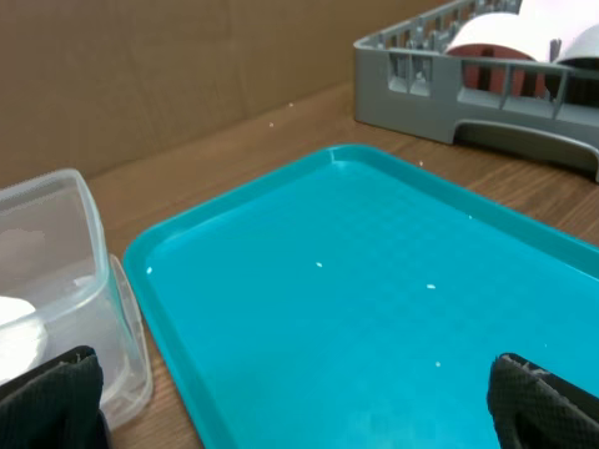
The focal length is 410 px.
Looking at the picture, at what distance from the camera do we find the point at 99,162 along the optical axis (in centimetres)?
57.0

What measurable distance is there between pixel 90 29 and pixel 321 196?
357 mm

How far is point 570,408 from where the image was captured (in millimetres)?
69

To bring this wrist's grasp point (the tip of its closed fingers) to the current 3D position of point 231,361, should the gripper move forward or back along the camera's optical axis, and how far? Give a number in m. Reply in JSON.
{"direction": "forward", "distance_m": 0.191}

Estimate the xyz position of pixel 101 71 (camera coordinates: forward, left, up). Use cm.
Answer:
(52.3, 25.7, 19.9)

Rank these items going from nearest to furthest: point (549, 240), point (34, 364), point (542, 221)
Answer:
1. point (34, 364)
2. point (549, 240)
3. point (542, 221)

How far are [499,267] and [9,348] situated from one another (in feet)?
1.082

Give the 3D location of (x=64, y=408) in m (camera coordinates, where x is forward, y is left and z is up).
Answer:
(0.080, 0.047, -0.037)

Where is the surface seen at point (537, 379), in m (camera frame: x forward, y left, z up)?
(0.079, -0.046, -0.030)

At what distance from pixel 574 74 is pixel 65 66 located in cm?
56.1

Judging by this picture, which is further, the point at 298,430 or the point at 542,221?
the point at 542,221

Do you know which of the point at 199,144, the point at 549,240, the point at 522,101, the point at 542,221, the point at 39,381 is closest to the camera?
the point at 39,381

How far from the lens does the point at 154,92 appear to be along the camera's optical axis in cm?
56.9

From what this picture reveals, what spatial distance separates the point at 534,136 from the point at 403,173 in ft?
0.456

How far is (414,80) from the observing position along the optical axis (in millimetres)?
502

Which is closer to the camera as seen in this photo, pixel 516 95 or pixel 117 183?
pixel 516 95

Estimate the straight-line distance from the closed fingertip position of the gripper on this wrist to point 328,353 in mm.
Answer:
194

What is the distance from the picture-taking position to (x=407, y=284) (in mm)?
320

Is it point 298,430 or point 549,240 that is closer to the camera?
point 298,430

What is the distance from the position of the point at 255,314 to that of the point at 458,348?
0.149 m

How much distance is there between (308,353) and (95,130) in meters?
0.449

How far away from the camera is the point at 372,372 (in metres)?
0.264

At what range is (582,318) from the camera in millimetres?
274

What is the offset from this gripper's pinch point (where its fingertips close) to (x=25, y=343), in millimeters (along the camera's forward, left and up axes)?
(110, 139, -27)

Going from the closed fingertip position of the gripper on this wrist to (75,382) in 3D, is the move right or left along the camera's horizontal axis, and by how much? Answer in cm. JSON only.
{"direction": "left", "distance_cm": 4.5}

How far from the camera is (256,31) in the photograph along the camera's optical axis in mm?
608

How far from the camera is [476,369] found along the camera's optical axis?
25.6 cm
